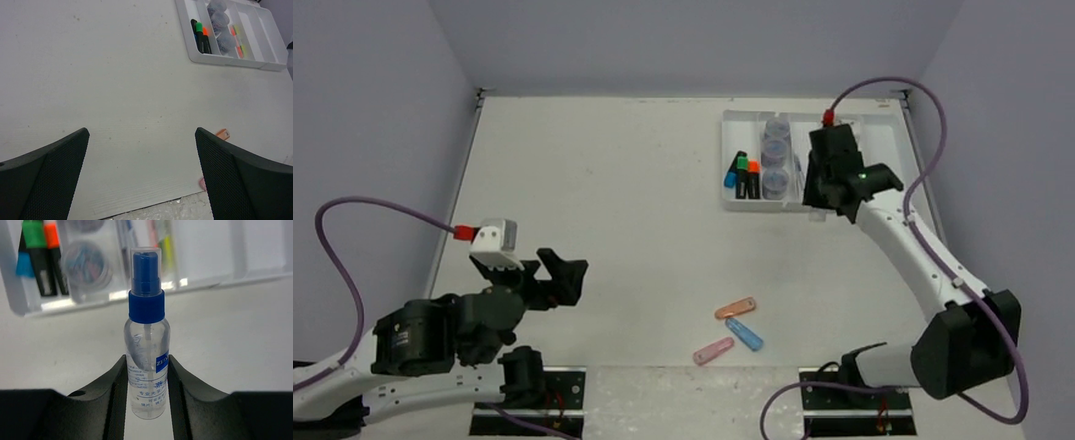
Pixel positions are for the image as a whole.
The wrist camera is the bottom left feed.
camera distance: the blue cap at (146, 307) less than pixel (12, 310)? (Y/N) Y
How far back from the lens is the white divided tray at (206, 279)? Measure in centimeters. 29.9 cm
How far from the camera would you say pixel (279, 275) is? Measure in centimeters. 30.0 cm
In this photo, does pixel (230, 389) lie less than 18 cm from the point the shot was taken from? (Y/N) N
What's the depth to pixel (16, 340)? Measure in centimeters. 29.9 cm
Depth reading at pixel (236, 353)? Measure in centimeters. 32.2 cm
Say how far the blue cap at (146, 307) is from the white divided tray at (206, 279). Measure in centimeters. 22.3 cm
